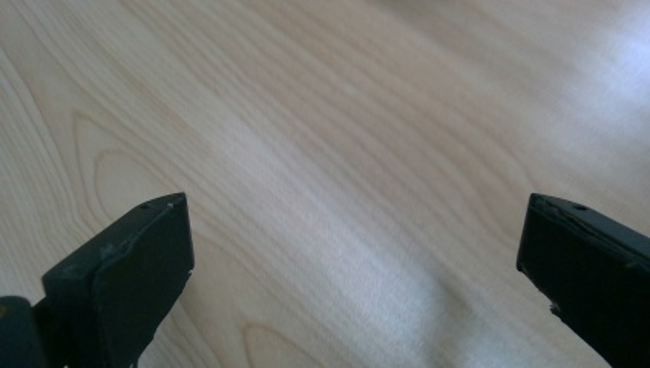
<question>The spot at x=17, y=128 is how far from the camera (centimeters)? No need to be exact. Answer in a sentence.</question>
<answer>From the viewpoint of this photo, the spot at x=17, y=128 is 15 cm away.</answer>
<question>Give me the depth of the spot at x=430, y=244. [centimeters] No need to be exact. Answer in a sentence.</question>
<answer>From the viewpoint of this photo, the spot at x=430, y=244 is 13 cm away.</answer>
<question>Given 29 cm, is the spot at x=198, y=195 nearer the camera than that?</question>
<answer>Yes</answer>
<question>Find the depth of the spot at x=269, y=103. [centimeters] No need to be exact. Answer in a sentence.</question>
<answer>In this image, the depth of the spot at x=269, y=103 is roughly 16 cm.</answer>
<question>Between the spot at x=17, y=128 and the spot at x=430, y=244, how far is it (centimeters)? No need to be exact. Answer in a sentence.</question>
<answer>The spot at x=430, y=244 and the spot at x=17, y=128 are 19 cm apart.</answer>
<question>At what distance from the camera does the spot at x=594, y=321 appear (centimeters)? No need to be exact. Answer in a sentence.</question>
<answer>Looking through the camera, the spot at x=594, y=321 is about 7 cm away.</answer>
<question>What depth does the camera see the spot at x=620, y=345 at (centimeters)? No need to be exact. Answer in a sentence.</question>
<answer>The estimated depth of the spot at x=620, y=345 from the camera is 6 cm.</answer>
